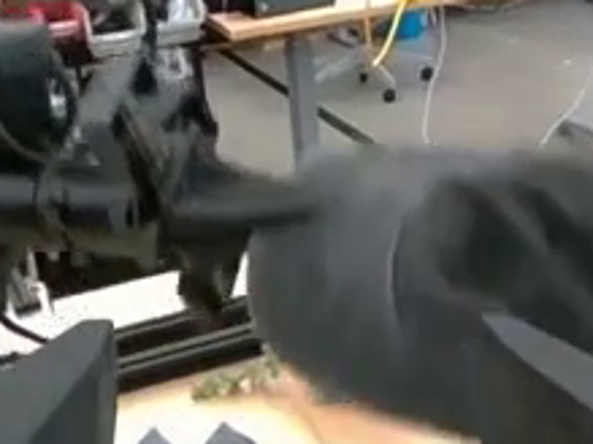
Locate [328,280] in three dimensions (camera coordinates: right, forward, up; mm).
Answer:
(14, 434, -28)

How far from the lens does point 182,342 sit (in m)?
0.771

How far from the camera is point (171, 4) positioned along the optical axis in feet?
7.845

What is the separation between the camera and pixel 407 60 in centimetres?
471.0

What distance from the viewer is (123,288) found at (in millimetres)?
885

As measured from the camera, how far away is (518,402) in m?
0.095

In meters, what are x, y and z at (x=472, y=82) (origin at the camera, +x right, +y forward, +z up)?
(0.833, 4.312, 0.676)

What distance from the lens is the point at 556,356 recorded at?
9.4cm

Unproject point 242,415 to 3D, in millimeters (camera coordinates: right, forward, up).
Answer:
(-44, 684, -151)

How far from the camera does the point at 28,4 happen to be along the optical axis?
7.610 ft

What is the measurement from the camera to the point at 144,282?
892 millimetres

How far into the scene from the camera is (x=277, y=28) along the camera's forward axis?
244.7 centimetres
